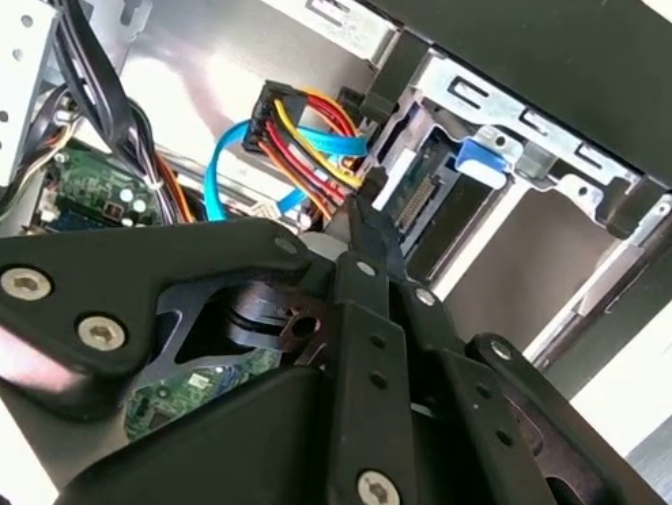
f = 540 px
Checking the point at (634, 79) against the point at (419, 229), the farther from the camera turns out to be the point at (419, 229).
Seen from the camera, the point at (75, 268) lies at a depth of 7.8cm.
Along the camera's viewing axis, the point at (388, 473) is 6.7cm out.
The real-world distance between the point at (75, 268) and the point at (419, 229) is approximately 13.9cm.
The straight-line distance between the point at (327, 350) and the point at (388, 473) is 2.9cm.
The scene depth at the point at (102, 460) is 6.0cm.
The estimated depth of the point at (327, 350) from the camera is 9.2cm.
